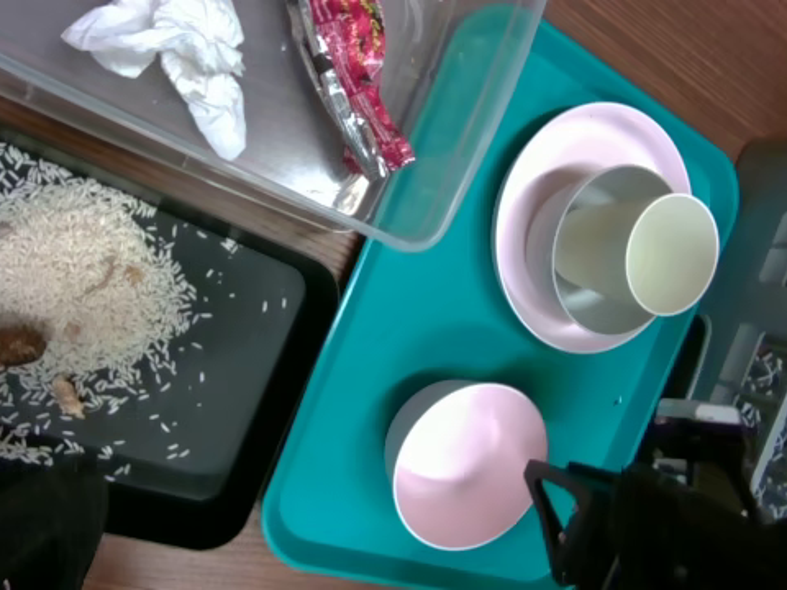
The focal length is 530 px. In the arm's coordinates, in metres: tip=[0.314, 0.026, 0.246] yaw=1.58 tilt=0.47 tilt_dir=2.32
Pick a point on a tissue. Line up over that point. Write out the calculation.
Tissue: pixel (186, 31)
Going straight down, the gripper lands at: (216, 294)
Offset right in the picture ≈ -0.017 m
Offset up in the picture ≈ 0.133 m
Picture right, in the arm's axes = (cos(yaw), sin(yaw)) = (cos(1.58), sin(1.58)) = (-0.009, 1.000)
Picture up, in the arm's axes = (-sin(yaw), cos(yaw)) = (-1.000, -0.009)
Move = offset right · picture right + offset up · picture up = -0.017 · (-0.009, 1.000) + 0.133 · (-1.000, -0.009) = (-0.133, -0.018) m
Target = tip + move = (0.314, 0.026) + (-0.133, -0.018) = (0.181, 0.008) m
Distance to move = √((-0.133)² + (-0.018)²) = 0.134 m
Lined up to begin with (within 0.02 m)? 0.134 ≥ 0.02, so no
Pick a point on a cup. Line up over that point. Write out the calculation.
Cup: pixel (638, 245)
Going straight down, the gripper lands at: (216, 294)
Offset right in the picture ≈ 0.237 m
Offset up in the picture ≈ 0.034 m
Picture right, in the arm's axes = (cos(yaw), sin(yaw)) = (cos(1.58), sin(1.58)) = (-0.009, 1.000)
Picture up, in the arm's axes = (-sin(yaw), cos(yaw)) = (-1.000, -0.009)
Move = offset right · picture right + offset up · picture up = 0.237 · (-0.009, 1.000) + 0.034 · (-1.000, -0.009) = (-0.036, 0.237) m
Target = tip + move = (0.314, 0.026) + (-0.036, 0.237) = (0.278, 0.263) m
Distance to move = √((-0.036)² + 0.237²) = 0.240 m
Lined up to begin with (within 0.02 m)? 0.240 ≥ 0.02, so no
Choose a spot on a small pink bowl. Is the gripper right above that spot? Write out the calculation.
Small pink bowl: pixel (466, 431)
Going straight down, the gripper lands at: (216, 294)
Offset right in the picture ≈ 0.179 m
Offset up in the picture ≈ -0.111 m
Picture right, in the arm's axes = (cos(yaw), sin(yaw)) = (cos(1.58), sin(1.58)) = (-0.009, 1.000)
Picture up, in the arm's axes = (-sin(yaw), cos(yaw)) = (-1.000, -0.009)
Move = offset right · picture right + offset up · picture up = 0.179 · (-0.009, 1.000) + (-0.111) · (-1.000, -0.009) = (0.109, 0.180) m
Target = tip + move = (0.314, 0.026) + (0.109, 0.180) = (0.423, 0.206) m
Distance to move = √(0.109² + 0.180²) = 0.210 m
Lined up (within 0.02 m)? 0.210 ≥ 0.02, so no
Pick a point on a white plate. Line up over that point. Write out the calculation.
White plate: pixel (600, 136)
Going straight down, the gripper lands at: (216, 294)
Offset right in the picture ≈ 0.280 m
Offset up in the picture ≈ 0.110 m
Picture right, in the arm's axes = (cos(yaw), sin(yaw)) = (cos(1.58), sin(1.58)) = (-0.009, 1.000)
Picture up, in the arm's axes = (-sin(yaw), cos(yaw)) = (-1.000, -0.009)
Move = offset right · picture right + offset up · picture up = 0.280 · (-0.009, 1.000) + 0.110 · (-1.000, -0.009) = (-0.113, 0.279) m
Target = tip + move = (0.314, 0.026) + (-0.113, 0.279) = (0.201, 0.305) m
Distance to move = √((-0.113)² + 0.279²) = 0.301 m
Lined up to begin with (within 0.02 m)? 0.301 ≥ 0.02, so no
